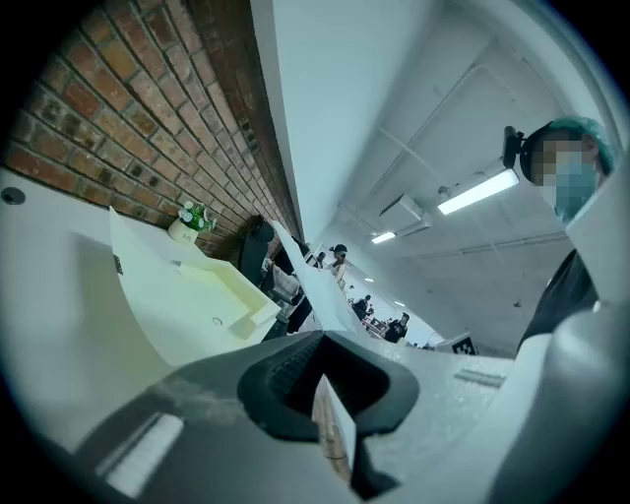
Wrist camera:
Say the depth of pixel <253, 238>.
103.8 cm from the camera.
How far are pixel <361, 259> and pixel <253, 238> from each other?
Roughly 444.1 cm.
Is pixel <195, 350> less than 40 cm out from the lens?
Yes.
